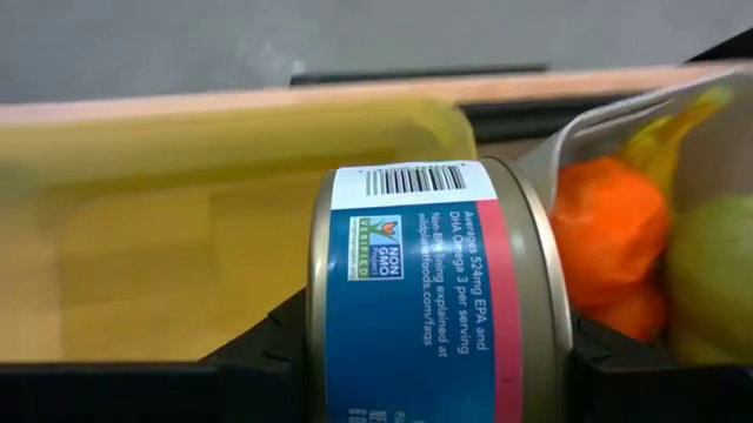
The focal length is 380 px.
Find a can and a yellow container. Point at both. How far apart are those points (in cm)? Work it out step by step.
Can: at (440, 330), depth ≈ 5.9 cm
Yellow container: at (158, 205), depth ≈ 18.2 cm
Gap in the image plane ≈ 11.8 cm
Depth gap = 18.2 - 5.9 = 12.3 cm
Straight-line distance = sqrt(gap in the image plane^2 + depth gap^2) = sqrt(11.8^2 + 12.3^2) = 17.0 cm
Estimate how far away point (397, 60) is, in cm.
116.7
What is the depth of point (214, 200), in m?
0.189
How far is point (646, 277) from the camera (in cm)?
18.3
